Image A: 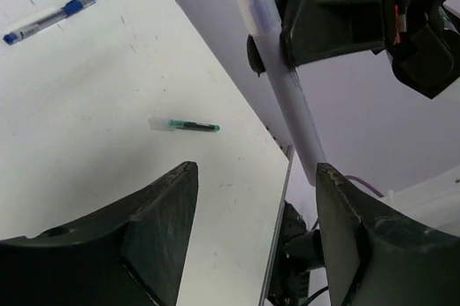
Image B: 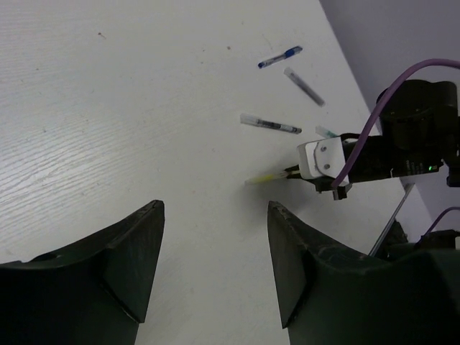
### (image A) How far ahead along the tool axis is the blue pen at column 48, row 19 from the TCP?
0.238 m

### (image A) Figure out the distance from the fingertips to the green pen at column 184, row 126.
0.365 m

